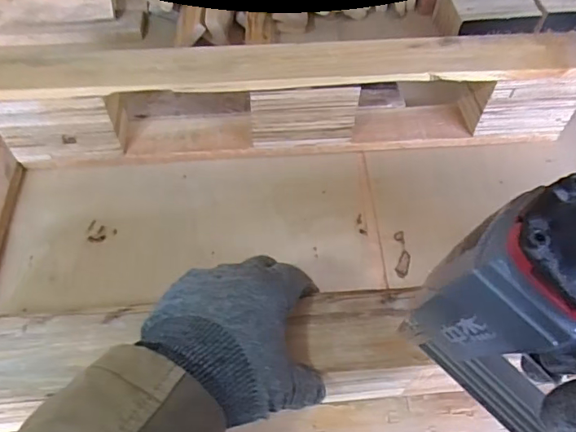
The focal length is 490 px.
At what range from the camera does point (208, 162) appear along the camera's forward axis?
582 millimetres

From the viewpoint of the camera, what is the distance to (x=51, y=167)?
0.584 m

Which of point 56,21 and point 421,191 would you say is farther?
point 56,21

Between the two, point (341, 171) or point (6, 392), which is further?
point (341, 171)

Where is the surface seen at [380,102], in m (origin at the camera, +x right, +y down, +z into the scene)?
(0.117, -0.144, 0.622)

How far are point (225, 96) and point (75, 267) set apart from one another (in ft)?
0.915

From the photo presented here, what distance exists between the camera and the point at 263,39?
67.3cm

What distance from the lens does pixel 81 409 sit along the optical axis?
0.239 metres

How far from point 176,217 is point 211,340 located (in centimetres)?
29.0

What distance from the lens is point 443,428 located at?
16.41 inches

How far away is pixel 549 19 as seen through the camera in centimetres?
69.1

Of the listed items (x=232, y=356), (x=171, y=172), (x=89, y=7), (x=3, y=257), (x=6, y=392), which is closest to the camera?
(x=232, y=356)

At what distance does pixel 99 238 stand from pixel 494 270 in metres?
0.439

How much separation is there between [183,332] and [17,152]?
1.267 ft

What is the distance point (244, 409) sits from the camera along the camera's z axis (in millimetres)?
279

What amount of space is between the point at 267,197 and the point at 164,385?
13.04 inches

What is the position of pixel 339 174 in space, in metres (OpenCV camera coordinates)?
(0.061, -0.049, 0.580)

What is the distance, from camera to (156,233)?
53.9cm

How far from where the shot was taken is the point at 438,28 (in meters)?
0.727

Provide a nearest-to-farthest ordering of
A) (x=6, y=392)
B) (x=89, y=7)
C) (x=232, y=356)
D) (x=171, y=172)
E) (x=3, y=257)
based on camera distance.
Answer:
(x=232, y=356)
(x=6, y=392)
(x=3, y=257)
(x=171, y=172)
(x=89, y=7)

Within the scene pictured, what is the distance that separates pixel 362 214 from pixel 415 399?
20.5 cm

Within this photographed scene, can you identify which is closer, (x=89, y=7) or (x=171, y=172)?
(x=171, y=172)

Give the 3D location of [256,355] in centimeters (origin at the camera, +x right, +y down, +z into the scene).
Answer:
(-1.8, 8.1, 28.8)
